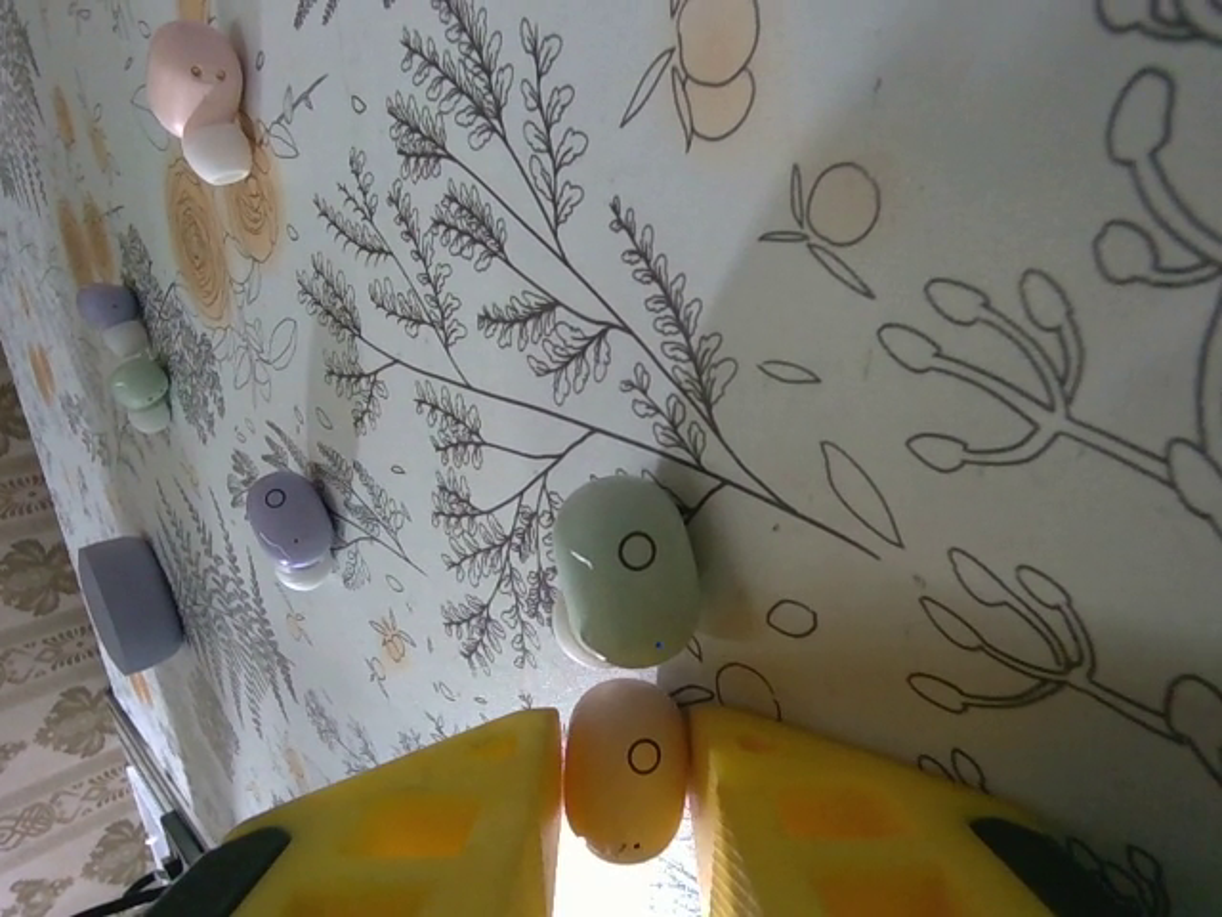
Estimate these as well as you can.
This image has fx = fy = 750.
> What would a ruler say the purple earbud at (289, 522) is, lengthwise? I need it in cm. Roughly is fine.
3 cm
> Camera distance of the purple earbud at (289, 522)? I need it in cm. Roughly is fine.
16 cm
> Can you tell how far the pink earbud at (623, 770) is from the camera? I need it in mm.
87 mm
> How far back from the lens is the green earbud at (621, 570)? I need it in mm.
78 mm
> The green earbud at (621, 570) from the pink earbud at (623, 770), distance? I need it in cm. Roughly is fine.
3 cm
